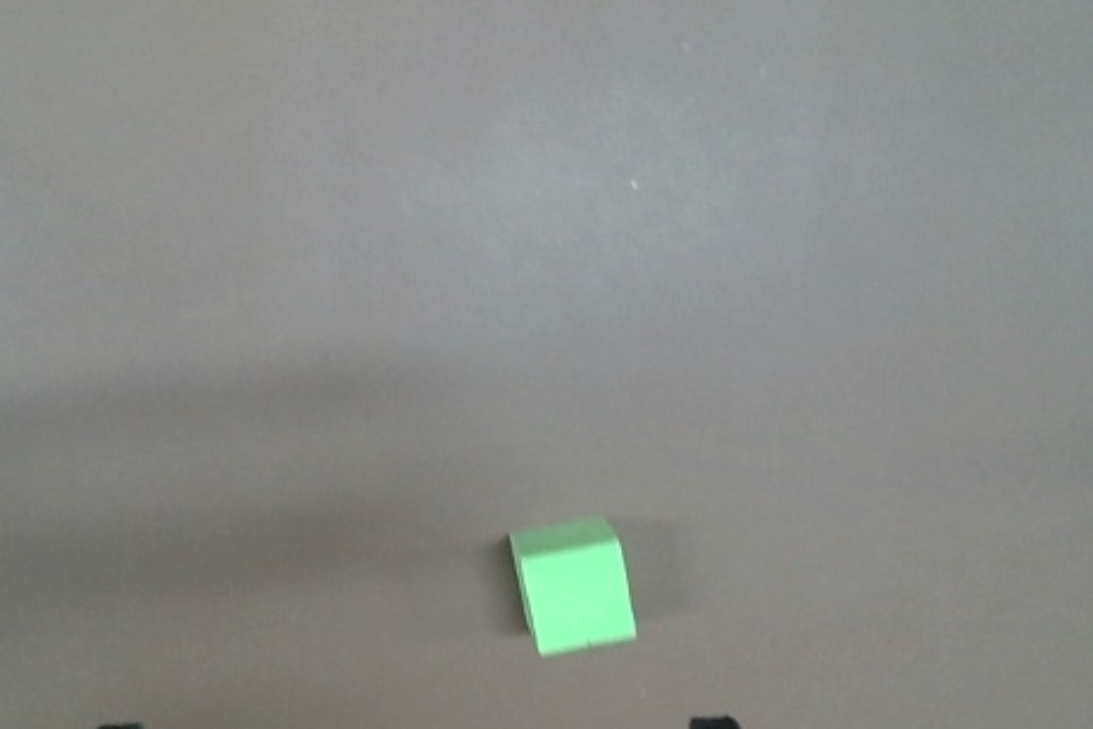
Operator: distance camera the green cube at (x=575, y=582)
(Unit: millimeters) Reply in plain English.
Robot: The distance between the lens and the green cube at (x=575, y=582) is 537mm.
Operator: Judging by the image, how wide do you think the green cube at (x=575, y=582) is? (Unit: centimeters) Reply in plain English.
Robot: The width across the green cube at (x=575, y=582) works out to 6.1cm.
